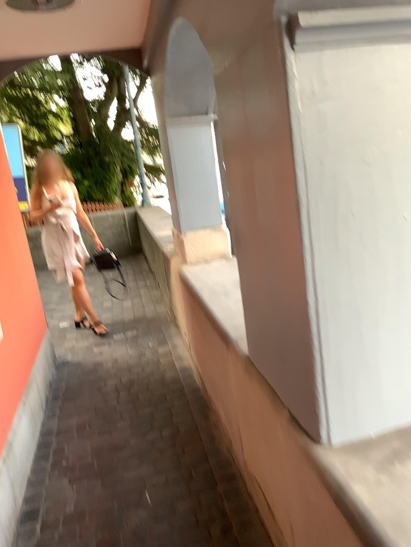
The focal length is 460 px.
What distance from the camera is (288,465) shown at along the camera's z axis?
1.24 meters

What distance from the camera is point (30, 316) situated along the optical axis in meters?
2.83

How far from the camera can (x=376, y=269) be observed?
1022 millimetres

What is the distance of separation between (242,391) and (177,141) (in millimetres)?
1862

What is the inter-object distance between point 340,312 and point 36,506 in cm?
177

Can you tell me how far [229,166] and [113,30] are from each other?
180 centimetres

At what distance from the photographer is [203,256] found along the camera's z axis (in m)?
3.16

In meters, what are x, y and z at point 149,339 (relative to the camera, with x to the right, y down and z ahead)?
(-0.47, 0.57, 3.80)

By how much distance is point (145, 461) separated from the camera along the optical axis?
2258mm

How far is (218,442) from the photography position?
234 cm

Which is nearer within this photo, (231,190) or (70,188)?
(231,190)

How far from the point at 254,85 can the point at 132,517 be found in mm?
1746

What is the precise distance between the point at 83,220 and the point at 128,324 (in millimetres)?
1058

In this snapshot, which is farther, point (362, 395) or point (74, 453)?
point (74, 453)

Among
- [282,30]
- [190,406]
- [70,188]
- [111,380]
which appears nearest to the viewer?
[282,30]

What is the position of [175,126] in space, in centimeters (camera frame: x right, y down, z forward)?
(-20, -94, 295)

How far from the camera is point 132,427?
256 cm

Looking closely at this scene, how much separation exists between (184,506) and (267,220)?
140 cm

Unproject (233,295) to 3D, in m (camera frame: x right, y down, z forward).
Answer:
(0.13, 0.11, 2.22)

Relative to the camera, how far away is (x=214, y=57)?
1.37 m

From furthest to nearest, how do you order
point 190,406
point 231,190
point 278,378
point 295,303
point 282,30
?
1. point 190,406
2. point 231,190
3. point 278,378
4. point 295,303
5. point 282,30

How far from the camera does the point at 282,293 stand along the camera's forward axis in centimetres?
115

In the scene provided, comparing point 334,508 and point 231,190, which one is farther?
point 231,190
